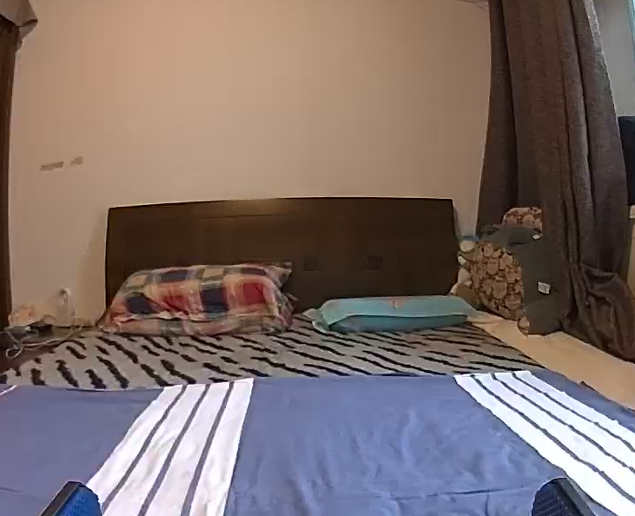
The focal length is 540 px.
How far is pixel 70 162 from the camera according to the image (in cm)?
225.6

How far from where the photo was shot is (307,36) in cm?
227.6

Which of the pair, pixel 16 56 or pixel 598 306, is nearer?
pixel 598 306

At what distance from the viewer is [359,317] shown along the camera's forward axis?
5.884 feet

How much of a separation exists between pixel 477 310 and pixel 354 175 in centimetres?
76.4

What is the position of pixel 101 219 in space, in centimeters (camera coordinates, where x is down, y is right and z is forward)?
(-19.5, -95.8, 225.8)

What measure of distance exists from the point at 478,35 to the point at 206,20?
123.5 cm

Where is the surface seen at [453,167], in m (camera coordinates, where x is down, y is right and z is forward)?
(-0.410, 0.595, 2.293)

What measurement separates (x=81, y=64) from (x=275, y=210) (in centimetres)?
119.1

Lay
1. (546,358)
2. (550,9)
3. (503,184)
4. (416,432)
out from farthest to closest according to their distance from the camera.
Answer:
1. (503,184)
2. (550,9)
3. (546,358)
4. (416,432)

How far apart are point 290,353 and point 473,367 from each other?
500mm

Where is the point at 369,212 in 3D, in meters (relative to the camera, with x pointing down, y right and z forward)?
(-0.192, 0.216, 2.229)

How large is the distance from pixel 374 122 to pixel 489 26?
750mm

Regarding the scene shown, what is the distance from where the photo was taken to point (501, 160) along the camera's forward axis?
219.4 cm

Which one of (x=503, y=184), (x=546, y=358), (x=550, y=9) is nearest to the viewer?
(x=546, y=358)

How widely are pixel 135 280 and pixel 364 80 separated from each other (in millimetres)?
1285

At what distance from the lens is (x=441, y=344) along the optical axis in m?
1.561

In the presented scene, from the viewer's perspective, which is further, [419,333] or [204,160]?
[204,160]

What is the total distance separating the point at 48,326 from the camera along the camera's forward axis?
7.072ft

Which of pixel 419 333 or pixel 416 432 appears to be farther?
pixel 419 333

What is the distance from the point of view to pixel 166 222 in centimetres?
220.7

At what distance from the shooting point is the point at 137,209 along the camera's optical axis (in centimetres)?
221.4

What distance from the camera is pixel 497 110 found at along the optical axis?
2.188 metres
